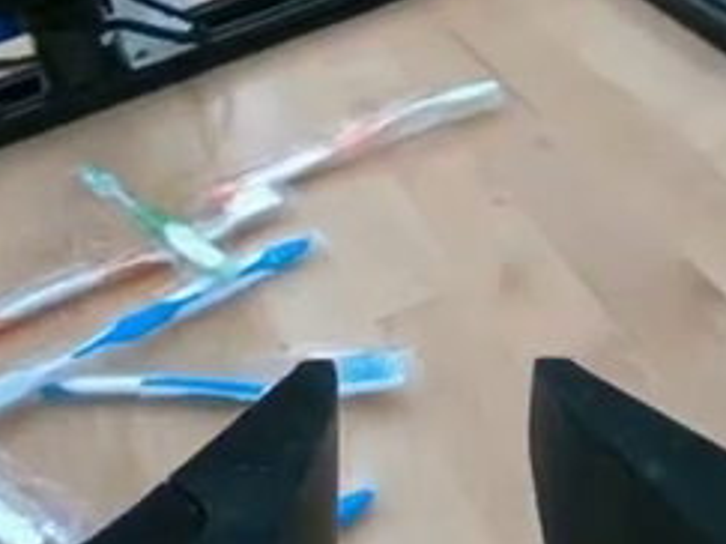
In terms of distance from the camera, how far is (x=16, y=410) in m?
0.47

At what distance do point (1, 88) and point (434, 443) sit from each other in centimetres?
46.4

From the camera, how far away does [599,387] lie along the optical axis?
0.321ft

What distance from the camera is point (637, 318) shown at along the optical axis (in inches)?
16.69

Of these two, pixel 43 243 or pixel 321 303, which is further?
pixel 43 243

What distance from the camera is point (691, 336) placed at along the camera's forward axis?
410 millimetres

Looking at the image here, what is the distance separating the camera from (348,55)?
0.66m

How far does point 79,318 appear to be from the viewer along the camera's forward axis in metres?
0.51

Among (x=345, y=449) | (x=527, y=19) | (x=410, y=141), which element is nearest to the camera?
(x=345, y=449)

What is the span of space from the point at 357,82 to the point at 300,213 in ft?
0.44

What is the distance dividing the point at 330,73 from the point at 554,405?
1.869 feet

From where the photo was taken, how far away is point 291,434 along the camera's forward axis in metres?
0.08

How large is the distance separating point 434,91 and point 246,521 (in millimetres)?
542

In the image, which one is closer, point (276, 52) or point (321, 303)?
point (321, 303)

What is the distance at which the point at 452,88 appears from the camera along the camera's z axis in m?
0.59

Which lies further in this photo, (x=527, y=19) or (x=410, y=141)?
(x=527, y=19)

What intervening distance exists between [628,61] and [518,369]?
0.25m

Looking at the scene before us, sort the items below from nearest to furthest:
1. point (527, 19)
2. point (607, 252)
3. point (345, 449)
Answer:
point (345, 449)
point (607, 252)
point (527, 19)

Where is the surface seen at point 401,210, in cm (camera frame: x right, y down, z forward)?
(2.0, -3.3, 51.7)

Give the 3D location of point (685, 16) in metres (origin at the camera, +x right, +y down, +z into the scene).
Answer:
(0.196, -0.156, 0.585)

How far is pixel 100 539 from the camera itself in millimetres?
65

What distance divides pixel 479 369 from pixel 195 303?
0.15m

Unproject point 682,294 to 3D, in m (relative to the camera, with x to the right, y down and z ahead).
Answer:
(0.140, 0.009, 0.428)
